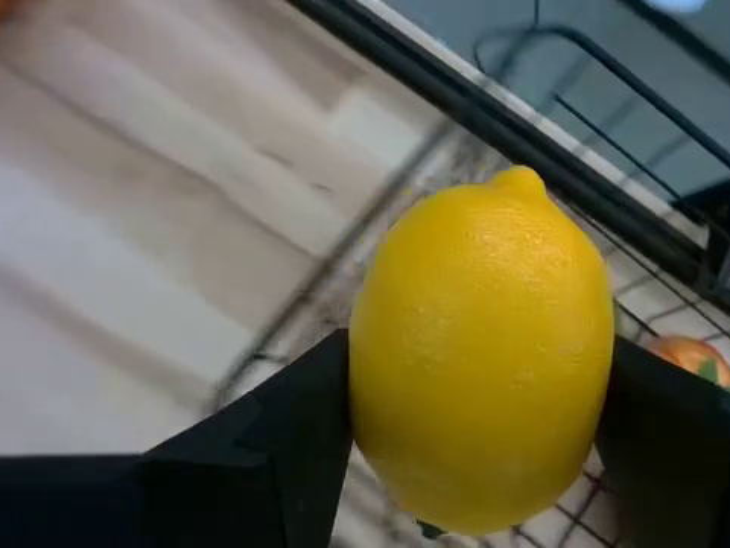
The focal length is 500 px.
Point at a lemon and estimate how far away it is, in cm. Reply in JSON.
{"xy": [482, 324], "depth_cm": 7.9}
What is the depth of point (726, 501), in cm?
6.1
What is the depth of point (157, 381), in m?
0.274
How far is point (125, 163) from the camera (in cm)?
29.1
